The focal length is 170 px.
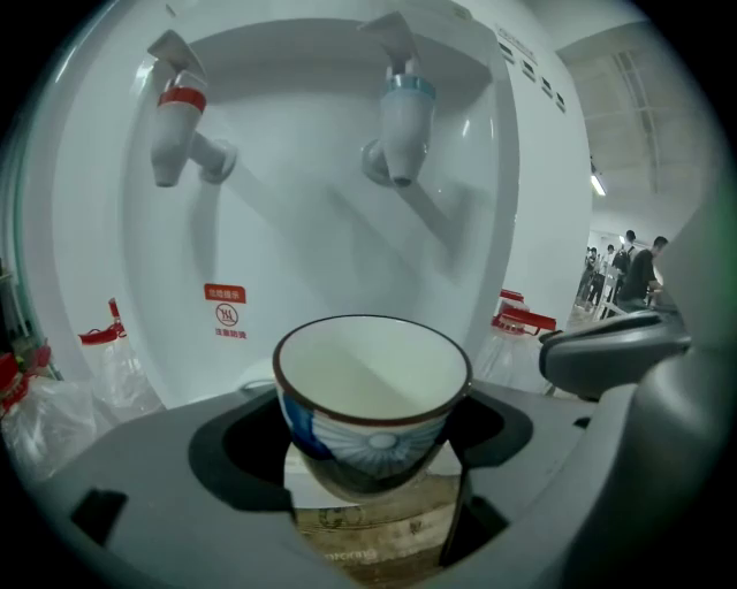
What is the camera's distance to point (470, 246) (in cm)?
10.4

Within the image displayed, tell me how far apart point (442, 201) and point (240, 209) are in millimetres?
125

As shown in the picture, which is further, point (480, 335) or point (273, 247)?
point (480, 335)

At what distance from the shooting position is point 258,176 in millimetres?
77

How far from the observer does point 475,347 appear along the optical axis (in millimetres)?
121

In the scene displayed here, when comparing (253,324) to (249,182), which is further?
(253,324)

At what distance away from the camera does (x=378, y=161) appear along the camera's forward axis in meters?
0.085

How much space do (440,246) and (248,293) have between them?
0.132 meters

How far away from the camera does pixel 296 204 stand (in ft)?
0.294

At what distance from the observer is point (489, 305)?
11.1 centimetres

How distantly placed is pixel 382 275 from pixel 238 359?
131 millimetres

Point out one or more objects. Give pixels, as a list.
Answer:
- red tap [179,124]
- small cup [372,399]
- blue tap [399,121]

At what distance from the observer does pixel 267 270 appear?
0.325 feet

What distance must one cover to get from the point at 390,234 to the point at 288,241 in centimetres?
6.3

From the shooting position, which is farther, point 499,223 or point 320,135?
point 499,223

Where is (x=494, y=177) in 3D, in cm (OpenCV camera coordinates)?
(8.4, -7.8, 8.8)

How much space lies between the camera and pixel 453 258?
10.9 centimetres

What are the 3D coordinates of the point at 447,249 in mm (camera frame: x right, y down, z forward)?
(52, -30, 107)
